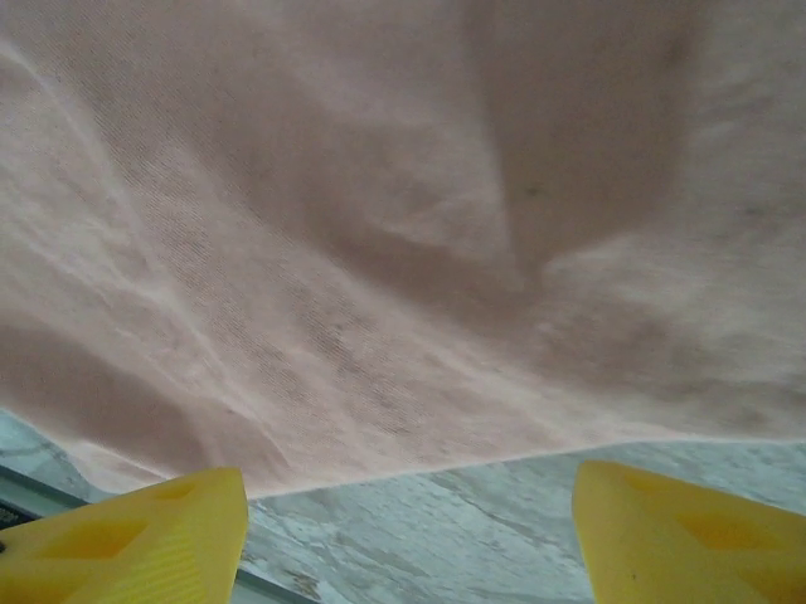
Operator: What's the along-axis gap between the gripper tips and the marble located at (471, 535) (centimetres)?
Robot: 4.1 cm
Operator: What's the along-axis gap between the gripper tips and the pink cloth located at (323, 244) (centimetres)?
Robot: 4.5 cm
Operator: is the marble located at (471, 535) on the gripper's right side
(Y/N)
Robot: Y
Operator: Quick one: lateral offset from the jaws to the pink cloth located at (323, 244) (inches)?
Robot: Left 0.8 in
